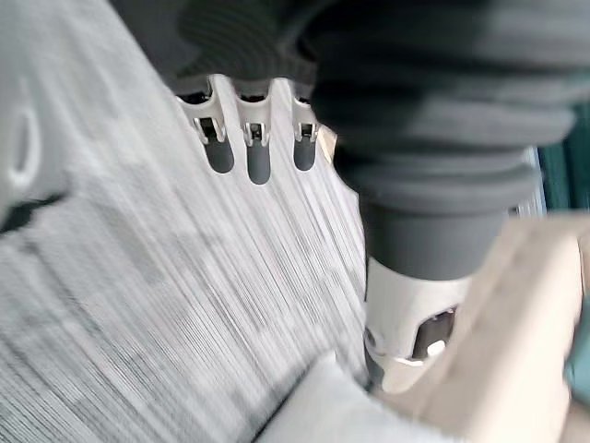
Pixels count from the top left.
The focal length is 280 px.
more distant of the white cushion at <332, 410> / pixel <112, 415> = white cushion at <332, 410>
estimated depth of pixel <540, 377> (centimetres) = 79
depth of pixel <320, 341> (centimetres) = 83
